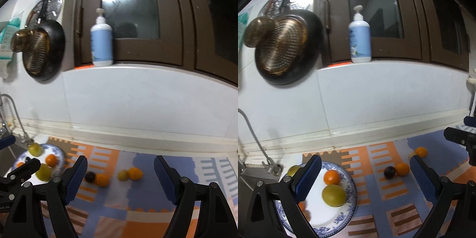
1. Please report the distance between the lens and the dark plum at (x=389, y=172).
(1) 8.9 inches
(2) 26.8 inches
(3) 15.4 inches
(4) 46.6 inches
1
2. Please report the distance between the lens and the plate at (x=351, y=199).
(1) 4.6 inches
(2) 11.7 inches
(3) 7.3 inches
3
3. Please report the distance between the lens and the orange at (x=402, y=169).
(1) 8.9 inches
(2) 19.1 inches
1
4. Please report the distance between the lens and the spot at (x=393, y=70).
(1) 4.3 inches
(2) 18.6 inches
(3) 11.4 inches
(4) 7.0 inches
3
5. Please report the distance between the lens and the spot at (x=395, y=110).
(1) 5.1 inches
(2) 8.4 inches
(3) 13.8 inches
3
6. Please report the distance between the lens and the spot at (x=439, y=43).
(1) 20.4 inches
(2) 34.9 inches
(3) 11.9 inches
3
